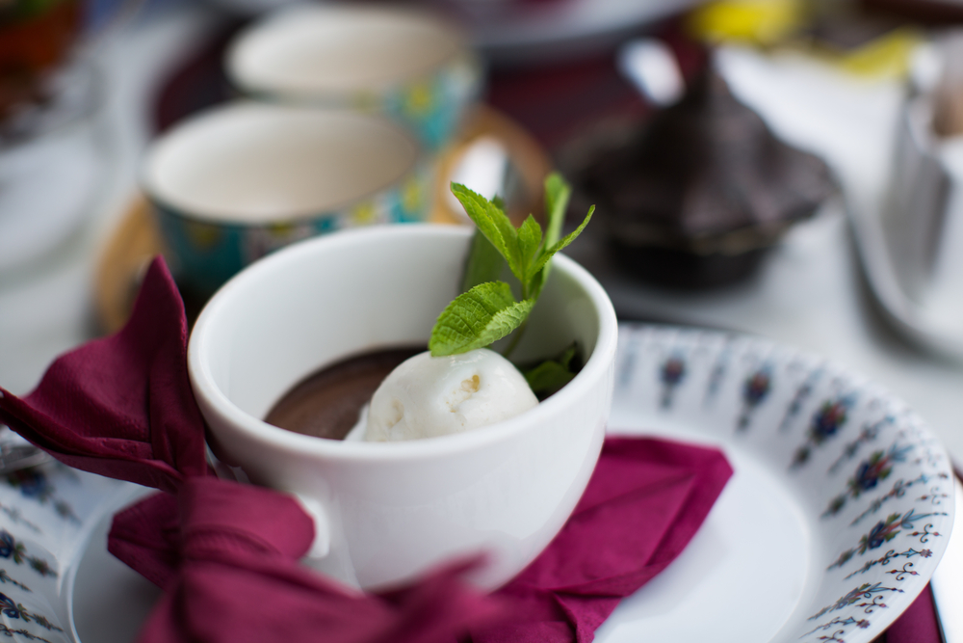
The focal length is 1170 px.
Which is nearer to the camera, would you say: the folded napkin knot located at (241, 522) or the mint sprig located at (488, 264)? the folded napkin knot
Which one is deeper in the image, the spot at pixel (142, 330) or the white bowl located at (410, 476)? the spot at pixel (142, 330)
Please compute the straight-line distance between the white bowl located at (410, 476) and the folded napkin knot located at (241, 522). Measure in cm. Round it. approximately 3 cm
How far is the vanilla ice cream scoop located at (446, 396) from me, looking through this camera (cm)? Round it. approximately 26 cm
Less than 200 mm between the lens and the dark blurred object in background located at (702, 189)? no
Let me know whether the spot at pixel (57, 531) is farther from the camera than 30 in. no
